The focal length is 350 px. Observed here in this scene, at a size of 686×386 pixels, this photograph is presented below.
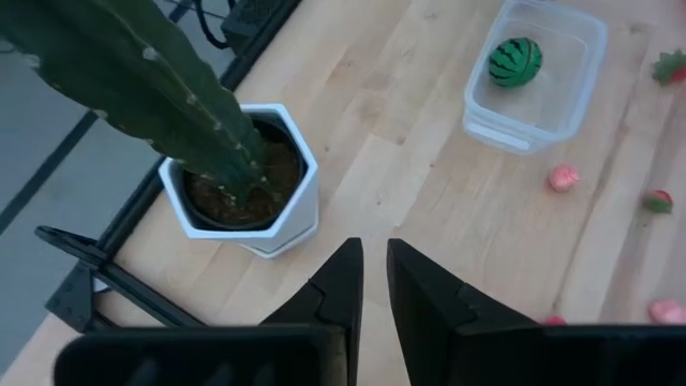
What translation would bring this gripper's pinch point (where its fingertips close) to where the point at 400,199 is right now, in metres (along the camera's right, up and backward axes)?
(0.058, 0.015, -0.322)

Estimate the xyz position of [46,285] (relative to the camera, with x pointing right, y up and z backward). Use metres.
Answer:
(-1.142, -0.340, -1.311)

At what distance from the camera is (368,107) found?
1.557ft

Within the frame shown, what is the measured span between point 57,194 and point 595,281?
5.924 ft

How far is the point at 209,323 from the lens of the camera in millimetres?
404

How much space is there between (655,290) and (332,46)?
0.502 m

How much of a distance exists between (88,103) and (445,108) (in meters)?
0.407

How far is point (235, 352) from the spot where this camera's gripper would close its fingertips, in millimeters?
77

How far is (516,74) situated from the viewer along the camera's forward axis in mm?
442

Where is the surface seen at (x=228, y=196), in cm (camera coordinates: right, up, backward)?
(-9.6, 0.0, -28.6)

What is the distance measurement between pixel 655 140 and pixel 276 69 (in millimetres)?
509

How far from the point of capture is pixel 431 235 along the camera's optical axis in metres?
0.415

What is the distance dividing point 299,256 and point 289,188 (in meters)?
0.129

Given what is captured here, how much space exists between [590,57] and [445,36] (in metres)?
0.187

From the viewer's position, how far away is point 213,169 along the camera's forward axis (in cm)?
24.2

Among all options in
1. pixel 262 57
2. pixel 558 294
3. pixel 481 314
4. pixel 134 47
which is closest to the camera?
pixel 481 314

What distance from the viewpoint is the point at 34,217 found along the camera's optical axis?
1.400 metres

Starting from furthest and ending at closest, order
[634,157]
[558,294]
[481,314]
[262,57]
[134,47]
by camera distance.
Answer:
[262,57] → [634,157] → [558,294] → [134,47] → [481,314]

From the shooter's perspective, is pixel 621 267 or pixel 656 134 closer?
pixel 621 267

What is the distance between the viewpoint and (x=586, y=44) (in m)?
0.429

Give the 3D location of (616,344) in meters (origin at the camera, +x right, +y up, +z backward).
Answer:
(0.028, -0.015, -0.035)

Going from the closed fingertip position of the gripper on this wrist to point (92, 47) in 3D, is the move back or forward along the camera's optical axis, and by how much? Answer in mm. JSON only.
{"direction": "forward", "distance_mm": 32}

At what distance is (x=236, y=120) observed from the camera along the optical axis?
240 millimetres

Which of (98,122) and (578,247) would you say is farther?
(98,122)

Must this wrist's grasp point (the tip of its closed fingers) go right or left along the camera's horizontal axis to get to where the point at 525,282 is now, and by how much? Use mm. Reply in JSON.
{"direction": "right", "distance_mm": 194}

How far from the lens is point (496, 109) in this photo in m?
0.459

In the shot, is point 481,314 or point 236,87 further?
point 236,87
